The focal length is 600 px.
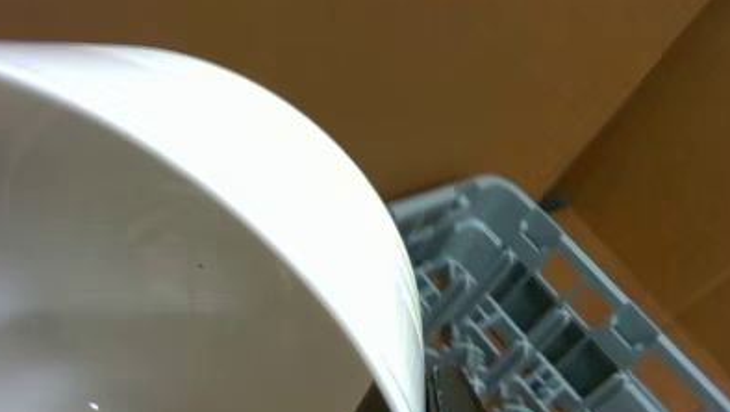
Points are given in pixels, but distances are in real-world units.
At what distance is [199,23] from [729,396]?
1.870ft

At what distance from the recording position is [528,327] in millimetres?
455

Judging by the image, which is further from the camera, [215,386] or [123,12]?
[123,12]

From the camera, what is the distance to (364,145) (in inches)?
13.63

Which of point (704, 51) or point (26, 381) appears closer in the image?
point (26, 381)

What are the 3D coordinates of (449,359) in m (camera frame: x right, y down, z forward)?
(0.057, 0.101, 0.400)

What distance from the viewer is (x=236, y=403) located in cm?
14.6

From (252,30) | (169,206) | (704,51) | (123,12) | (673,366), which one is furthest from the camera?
(704,51)

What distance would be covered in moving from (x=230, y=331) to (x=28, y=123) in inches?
2.43

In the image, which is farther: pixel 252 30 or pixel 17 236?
pixel 252 30

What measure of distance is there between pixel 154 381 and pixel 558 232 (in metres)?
0.34

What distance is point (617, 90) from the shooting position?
0.50m

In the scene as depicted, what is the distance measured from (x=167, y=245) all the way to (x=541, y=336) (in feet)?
1.20

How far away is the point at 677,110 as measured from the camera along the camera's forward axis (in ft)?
1.78

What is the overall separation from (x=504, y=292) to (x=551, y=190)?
226mm

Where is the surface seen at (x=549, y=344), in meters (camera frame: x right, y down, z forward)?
(0.139, 0.103, 0.445)

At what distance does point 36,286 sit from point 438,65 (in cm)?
23.8

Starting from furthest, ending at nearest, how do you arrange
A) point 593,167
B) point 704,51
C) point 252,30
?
point 593,167
point 704,51
point 252,30

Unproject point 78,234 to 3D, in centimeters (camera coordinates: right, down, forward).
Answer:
(-6.2, 0.6, 13.7)

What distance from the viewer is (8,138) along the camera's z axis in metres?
0.12

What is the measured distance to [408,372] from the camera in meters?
0.07

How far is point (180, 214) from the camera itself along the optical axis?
0.13 meters

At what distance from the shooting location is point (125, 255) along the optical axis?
0.464ft
